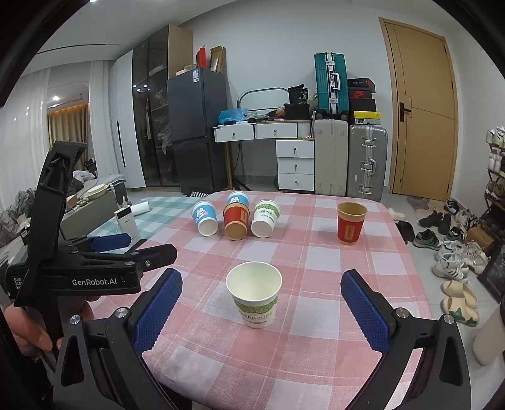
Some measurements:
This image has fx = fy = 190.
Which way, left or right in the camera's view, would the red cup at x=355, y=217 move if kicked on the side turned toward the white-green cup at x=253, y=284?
Right.
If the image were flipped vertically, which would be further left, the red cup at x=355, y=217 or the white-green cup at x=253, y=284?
The white-green cup.
